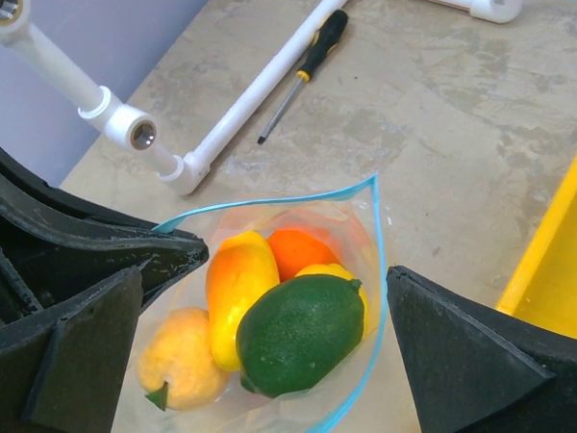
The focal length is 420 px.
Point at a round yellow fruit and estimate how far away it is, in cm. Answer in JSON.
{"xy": [184, 382], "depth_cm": 30.0}
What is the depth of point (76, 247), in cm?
15.4
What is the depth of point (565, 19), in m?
0.449
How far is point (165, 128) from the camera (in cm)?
56.7
